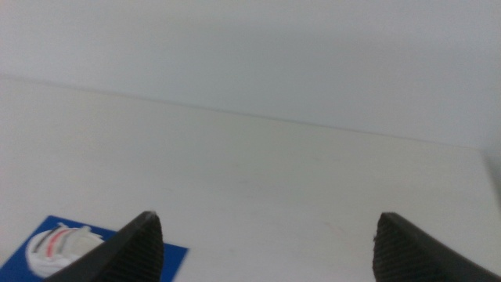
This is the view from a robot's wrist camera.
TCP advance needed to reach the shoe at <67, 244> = 21.2 centimeters
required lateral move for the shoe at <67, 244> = left
